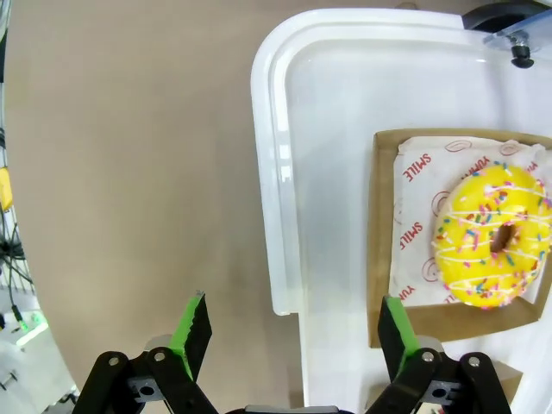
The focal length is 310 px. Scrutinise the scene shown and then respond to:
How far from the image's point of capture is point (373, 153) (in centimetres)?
16.3

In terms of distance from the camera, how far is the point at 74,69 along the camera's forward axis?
0.195m

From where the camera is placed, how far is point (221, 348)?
23.7cm

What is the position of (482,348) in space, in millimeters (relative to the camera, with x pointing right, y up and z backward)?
(173, -113, -207)

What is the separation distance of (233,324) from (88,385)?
0.518ft

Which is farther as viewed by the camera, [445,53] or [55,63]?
[55,63]

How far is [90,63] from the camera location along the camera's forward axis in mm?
193

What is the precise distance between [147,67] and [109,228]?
124mm

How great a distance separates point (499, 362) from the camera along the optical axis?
20.2cm

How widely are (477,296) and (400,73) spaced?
143 mm

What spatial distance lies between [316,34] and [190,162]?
4.51 inches

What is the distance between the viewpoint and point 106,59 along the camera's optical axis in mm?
191

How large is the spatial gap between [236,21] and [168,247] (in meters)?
0.164

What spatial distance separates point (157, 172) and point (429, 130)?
174 mm

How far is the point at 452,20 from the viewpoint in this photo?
13.6 centimetres

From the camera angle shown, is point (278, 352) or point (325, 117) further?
point (278, 352)

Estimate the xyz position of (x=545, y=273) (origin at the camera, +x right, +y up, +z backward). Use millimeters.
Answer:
(196, -44, -166)

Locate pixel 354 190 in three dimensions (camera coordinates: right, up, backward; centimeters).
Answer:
(4.8, 1.5, -18.8)

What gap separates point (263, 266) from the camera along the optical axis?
0.215 meters

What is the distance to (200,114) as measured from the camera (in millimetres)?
195
